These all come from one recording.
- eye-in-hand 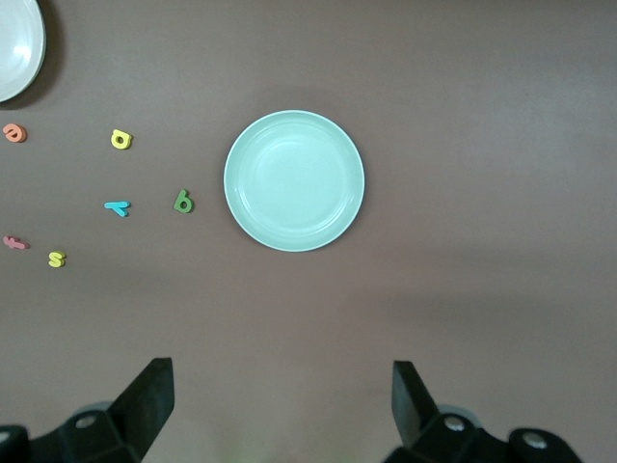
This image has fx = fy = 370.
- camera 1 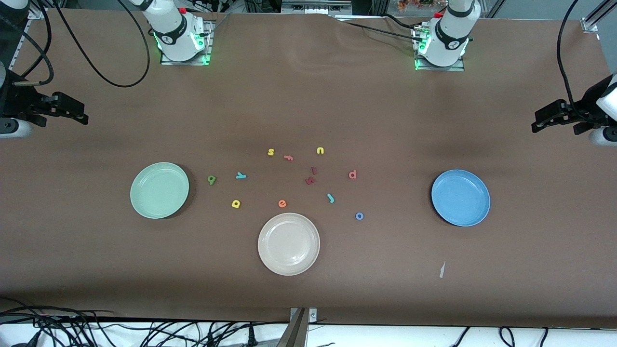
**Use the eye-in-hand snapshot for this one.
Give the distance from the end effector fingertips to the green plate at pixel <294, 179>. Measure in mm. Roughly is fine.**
Around 406 mm to the green plate at pixel <294, 179>.

